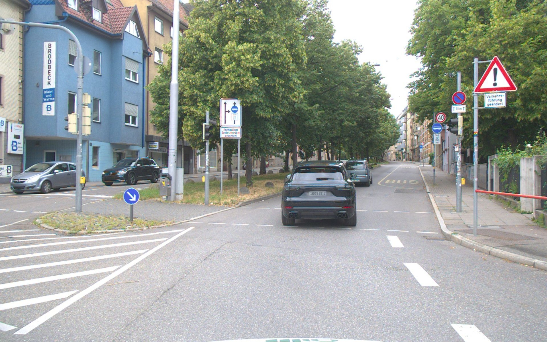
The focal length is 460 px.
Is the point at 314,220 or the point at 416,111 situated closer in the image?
the point at 314,220

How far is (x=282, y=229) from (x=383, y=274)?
4.80 metres

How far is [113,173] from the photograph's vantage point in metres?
28.2

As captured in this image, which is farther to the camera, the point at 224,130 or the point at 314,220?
the point at 224,130

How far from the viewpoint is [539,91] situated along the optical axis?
22615mm

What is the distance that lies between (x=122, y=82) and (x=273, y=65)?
716 inches

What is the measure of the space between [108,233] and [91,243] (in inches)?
86.3

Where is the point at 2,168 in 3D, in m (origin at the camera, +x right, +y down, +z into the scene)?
(-16.44, 0.03, 27.44)

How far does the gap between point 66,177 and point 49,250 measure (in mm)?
16098

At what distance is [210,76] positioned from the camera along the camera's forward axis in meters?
20.7

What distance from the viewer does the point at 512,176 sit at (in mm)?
16287

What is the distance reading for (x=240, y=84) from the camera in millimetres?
18860

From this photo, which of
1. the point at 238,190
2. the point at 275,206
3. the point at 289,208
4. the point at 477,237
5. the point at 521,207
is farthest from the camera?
the point at 238,190

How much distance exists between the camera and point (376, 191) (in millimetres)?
23914

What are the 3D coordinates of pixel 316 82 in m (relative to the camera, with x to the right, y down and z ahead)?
(2.53, -5.33, 29.90)

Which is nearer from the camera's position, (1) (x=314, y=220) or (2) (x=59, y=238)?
(2) (x=59, y=238)

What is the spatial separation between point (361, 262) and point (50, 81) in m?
27.9

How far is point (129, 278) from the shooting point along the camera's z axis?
6.46m

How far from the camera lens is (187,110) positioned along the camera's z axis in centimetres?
2002

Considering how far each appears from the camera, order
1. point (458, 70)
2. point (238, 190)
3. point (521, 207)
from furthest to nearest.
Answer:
1. point (458, 70)
2. point (238, 190)
3. point (521, 207)

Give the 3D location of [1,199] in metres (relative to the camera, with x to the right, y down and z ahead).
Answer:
(-11.36, 1.22, 18.90)

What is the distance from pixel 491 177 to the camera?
20010 millimetres

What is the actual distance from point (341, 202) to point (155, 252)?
466cm
